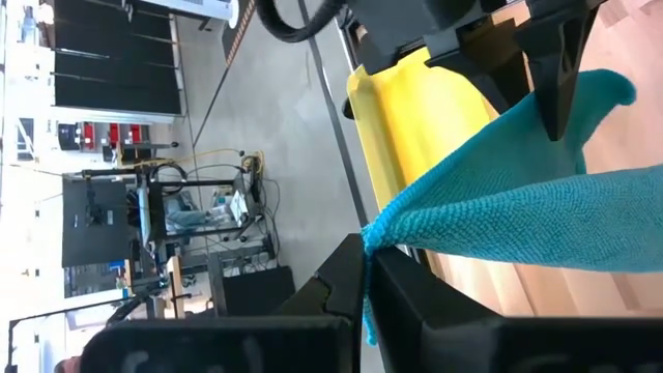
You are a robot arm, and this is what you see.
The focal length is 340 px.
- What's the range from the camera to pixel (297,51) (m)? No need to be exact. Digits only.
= 2.52
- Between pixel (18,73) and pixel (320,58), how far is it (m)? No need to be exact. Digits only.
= 4.00
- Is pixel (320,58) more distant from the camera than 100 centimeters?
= yes
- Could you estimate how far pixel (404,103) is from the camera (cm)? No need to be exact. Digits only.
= 55
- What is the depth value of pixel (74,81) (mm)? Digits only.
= 4091
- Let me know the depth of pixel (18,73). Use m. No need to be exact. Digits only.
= 3.91
